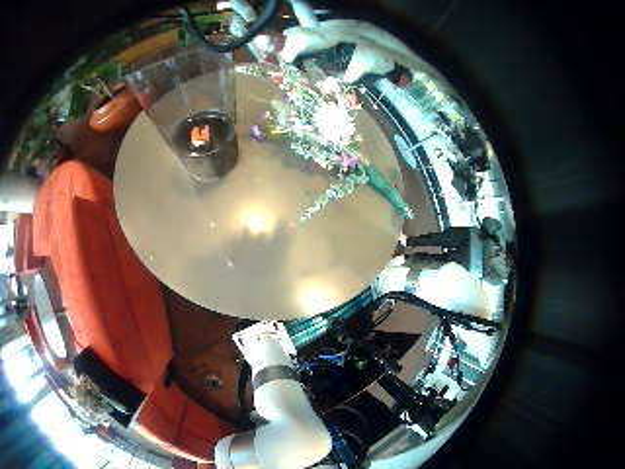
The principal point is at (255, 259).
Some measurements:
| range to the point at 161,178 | 10.4in |
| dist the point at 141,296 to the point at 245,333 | 27.5in |
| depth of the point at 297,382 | 8.7in |
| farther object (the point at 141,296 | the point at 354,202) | The point at 141,296 |
